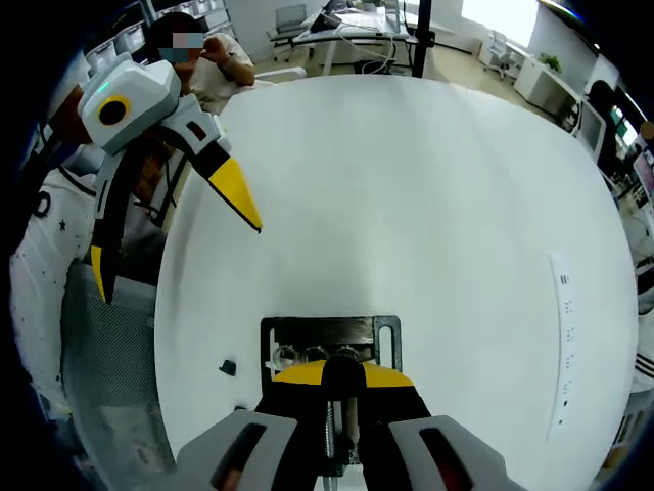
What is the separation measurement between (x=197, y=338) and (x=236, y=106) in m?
0.458

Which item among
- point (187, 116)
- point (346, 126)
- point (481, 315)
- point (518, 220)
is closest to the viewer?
point (187, 116)

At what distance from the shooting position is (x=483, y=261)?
0.693 ft

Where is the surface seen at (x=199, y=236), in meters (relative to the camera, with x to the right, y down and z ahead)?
(-0.186, -0.029, 0.254)

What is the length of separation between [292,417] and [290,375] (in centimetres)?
2.9

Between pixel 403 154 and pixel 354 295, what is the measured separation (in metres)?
0.202

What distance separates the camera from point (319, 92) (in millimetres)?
340

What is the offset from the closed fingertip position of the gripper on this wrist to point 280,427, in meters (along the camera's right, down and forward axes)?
(-0.021, -0.012, -0.077)

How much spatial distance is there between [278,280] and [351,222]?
10.2 cm

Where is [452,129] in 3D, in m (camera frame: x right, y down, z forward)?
(0.197, -0.218, 0.283)

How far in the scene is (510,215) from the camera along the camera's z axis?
22.6 centimetres

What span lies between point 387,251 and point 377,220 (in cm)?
3.8

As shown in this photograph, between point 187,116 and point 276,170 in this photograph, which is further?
point 276,170

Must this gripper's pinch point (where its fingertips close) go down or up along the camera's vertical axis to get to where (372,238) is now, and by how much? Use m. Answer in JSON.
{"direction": "up", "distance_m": 0.082}

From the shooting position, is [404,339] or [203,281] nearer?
[404,339]

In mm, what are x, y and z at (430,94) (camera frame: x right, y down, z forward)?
(194, -336, 322)

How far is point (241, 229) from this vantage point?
25.0cm

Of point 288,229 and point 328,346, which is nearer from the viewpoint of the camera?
point 328,346

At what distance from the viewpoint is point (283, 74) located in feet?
2.391

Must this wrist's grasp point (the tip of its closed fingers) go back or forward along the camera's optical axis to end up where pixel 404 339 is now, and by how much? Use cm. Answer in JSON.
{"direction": "forward", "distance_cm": 7.0}

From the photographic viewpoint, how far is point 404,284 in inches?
8.38

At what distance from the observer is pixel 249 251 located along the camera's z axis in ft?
0.787

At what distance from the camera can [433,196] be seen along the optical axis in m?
0.243

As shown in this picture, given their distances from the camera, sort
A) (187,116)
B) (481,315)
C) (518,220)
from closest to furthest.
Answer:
1. (187,116)
2. (481,315)
3. (518,220)

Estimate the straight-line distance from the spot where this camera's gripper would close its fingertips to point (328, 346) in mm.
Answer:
30

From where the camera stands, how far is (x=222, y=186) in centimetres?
11.4

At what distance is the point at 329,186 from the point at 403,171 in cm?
9.9
